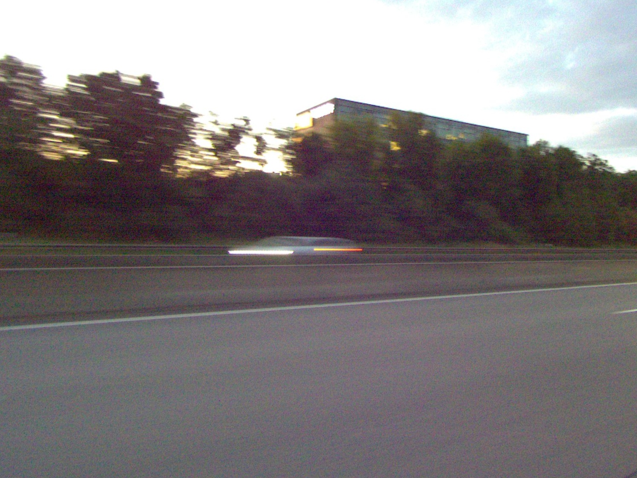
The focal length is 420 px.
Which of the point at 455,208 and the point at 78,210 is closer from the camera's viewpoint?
the point at 78,210

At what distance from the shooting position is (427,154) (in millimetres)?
48098

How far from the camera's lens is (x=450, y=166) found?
59.5 metres

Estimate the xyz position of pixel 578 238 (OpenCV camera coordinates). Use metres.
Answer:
(36.39, -0.05, 57.81)

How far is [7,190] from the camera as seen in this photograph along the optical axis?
2790cm

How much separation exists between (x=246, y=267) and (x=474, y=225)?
45.3 meters

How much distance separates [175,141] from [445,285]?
82.3ft

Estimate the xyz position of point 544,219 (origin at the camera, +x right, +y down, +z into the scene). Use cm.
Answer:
(3098, -258, 5676)

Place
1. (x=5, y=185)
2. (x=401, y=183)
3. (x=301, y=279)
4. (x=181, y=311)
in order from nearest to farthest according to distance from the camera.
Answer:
(x=181, y=311)
(x=301, y=279)
(x=5, y=185)
(x=401, y=183)

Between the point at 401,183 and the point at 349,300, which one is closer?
the point at 349,300

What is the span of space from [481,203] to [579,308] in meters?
46.0

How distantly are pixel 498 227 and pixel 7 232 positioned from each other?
48091 millimetres

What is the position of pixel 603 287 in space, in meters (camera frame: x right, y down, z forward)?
(9.71, 1.60, 14.04)

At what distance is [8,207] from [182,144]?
1222cm

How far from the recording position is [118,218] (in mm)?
31509

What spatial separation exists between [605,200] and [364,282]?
72334mm

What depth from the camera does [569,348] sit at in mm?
5873

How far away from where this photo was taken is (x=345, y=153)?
4873 centimetres

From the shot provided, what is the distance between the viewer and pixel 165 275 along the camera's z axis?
338 inches

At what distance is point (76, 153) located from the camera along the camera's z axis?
35213mm

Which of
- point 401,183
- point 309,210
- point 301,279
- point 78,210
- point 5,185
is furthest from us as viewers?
point 401,183

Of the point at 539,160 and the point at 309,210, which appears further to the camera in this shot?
the point at 539,160

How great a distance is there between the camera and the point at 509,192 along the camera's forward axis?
179 feet
